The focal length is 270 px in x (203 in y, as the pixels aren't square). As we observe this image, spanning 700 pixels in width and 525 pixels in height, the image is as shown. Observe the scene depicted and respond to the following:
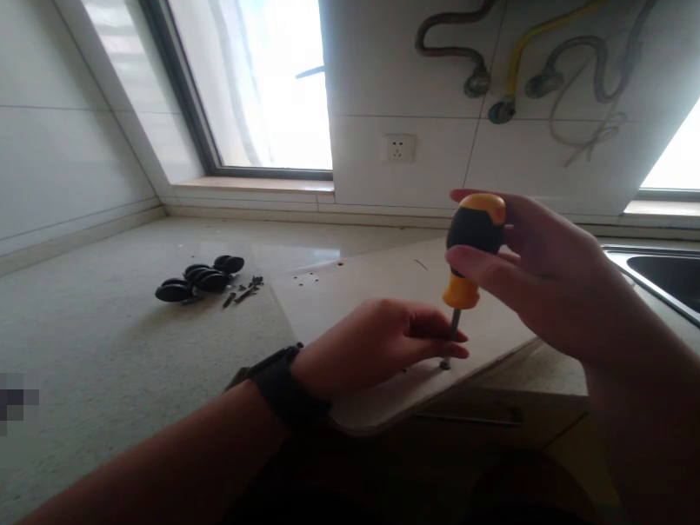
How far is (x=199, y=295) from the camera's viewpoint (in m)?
0.545

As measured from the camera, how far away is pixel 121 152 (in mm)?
788

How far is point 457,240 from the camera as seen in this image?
16.3 centimetres

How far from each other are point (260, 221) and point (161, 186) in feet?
1.069

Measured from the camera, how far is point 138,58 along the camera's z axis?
776mm

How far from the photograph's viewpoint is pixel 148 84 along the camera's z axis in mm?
820

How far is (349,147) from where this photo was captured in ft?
2.161

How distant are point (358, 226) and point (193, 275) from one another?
0.444 m

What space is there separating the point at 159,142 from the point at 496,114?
1016mm

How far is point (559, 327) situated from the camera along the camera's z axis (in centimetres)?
12.4

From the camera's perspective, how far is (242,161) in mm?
1076

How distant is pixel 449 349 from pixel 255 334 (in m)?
0.317

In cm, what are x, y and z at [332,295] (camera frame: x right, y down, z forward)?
(-2.2, 5.7, 37.9)

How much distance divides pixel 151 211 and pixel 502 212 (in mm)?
1090

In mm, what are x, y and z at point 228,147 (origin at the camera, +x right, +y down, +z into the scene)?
(-440, -564, 1017)

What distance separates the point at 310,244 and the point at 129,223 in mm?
578

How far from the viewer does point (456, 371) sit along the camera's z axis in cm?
25.2

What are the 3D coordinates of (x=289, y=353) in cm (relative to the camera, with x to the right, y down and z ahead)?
(-4.3, 8.7, 21.4)
